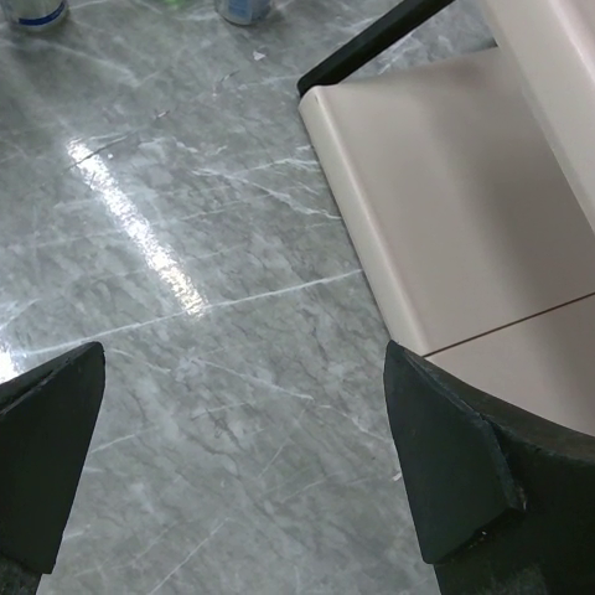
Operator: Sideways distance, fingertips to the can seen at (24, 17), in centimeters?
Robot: Looks like 18.8 cm to the left.
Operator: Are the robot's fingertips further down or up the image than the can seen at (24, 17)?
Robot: In the image, the robot's fingertips appear further down.
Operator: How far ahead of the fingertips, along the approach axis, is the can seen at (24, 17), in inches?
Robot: 13.4 in more.
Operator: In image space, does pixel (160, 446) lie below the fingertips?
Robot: Yes.
